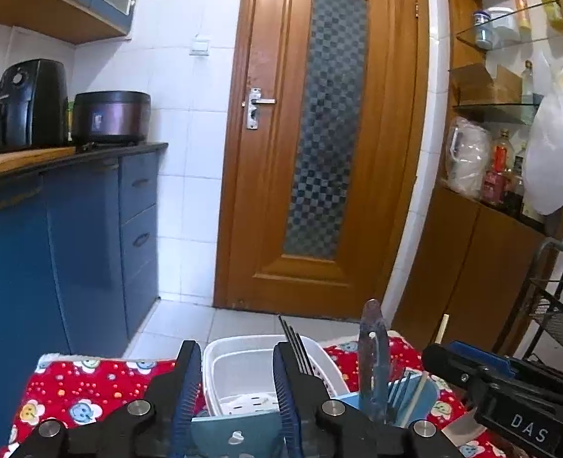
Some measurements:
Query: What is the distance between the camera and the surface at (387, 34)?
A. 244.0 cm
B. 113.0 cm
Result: B. 113.0 cm
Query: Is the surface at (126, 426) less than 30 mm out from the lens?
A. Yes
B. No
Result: B. No
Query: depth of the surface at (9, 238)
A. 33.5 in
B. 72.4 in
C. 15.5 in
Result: C. 15.5 in
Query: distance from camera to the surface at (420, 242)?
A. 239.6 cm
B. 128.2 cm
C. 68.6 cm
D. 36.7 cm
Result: B. 128.2 cm
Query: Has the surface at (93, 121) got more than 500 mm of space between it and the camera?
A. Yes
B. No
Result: A. Yes
